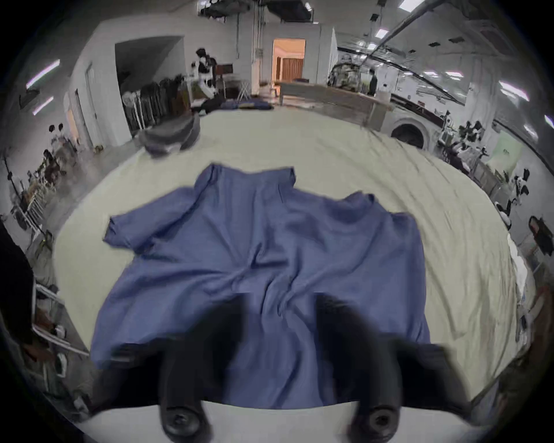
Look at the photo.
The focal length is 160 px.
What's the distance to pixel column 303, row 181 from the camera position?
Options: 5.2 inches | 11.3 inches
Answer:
11.3 inches
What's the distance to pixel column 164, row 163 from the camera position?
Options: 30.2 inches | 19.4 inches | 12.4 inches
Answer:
12.4 inches
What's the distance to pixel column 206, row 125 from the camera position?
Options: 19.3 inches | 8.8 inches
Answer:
19.3 inches
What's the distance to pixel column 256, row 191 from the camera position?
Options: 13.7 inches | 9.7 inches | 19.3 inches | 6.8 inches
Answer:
9.7 inches
